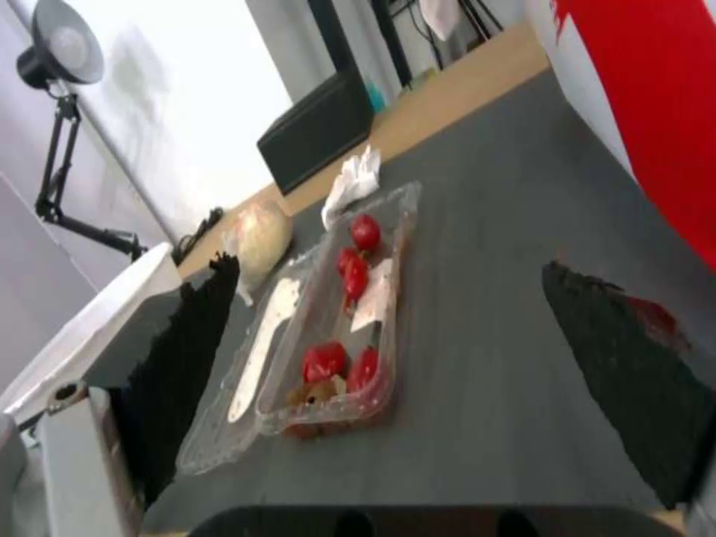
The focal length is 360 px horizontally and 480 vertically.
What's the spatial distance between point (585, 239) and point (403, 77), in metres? 1.295 m
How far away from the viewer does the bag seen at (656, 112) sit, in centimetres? 14.1 cm or so.
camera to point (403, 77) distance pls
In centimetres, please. That's 142.1 cm.
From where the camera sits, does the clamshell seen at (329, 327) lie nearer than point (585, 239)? no
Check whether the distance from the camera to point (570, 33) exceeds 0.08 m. yes
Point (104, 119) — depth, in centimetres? Point (104, 119) sits about 97.1 cm away.
